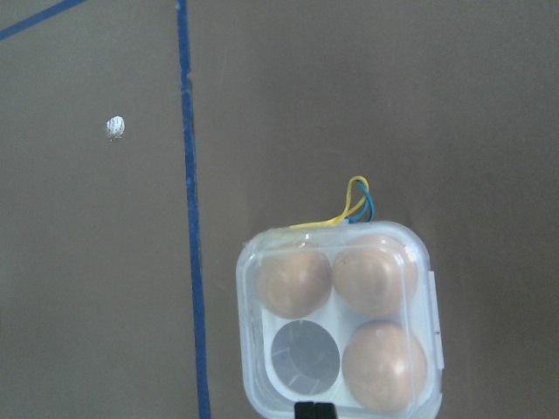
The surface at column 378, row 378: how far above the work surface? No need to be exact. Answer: 5 centimetres
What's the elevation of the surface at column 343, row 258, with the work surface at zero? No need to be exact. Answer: 4 centimetres
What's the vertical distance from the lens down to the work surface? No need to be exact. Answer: 26 centimetres
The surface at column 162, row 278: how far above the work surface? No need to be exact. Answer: 0 centimetres
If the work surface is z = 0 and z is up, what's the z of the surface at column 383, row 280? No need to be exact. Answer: 5 centimetres
